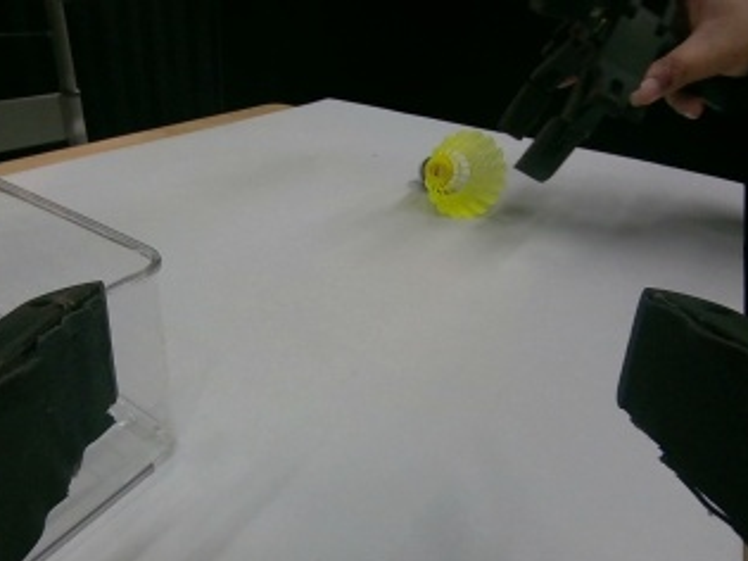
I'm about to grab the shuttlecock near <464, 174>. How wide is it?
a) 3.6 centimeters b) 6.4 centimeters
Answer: b
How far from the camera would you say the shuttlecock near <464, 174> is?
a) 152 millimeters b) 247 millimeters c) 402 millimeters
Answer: c
